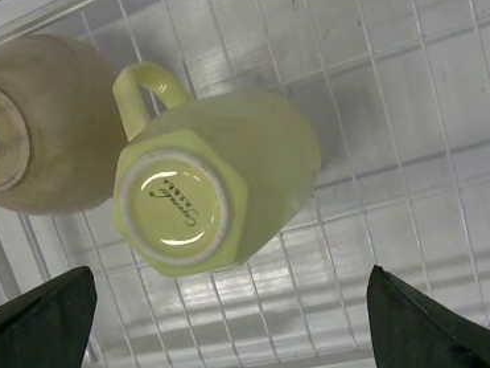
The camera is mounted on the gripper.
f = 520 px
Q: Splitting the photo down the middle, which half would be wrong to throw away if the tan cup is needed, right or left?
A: left
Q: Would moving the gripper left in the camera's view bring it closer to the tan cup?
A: yes
